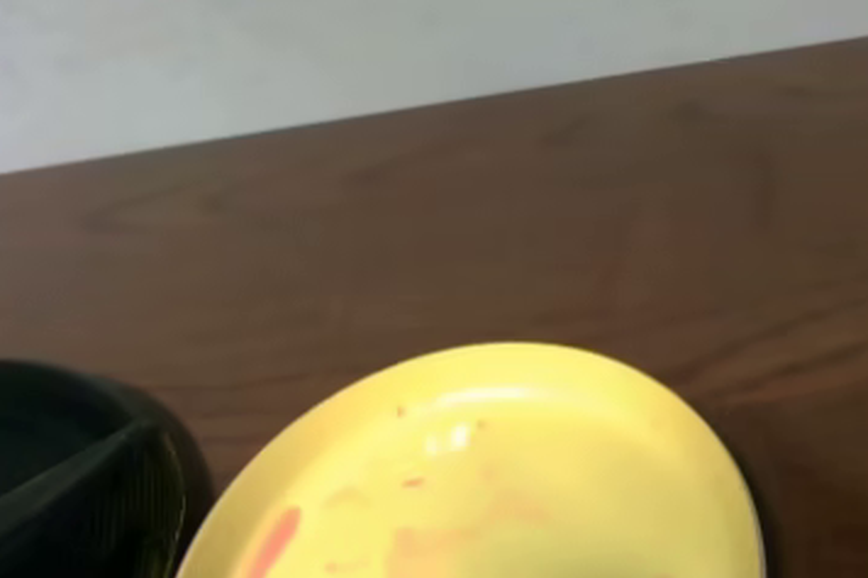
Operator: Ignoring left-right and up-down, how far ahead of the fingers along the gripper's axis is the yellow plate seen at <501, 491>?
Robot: Still 152 millimeters.
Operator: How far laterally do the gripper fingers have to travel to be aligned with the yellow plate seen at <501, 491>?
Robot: Something like 18 millimeters left.
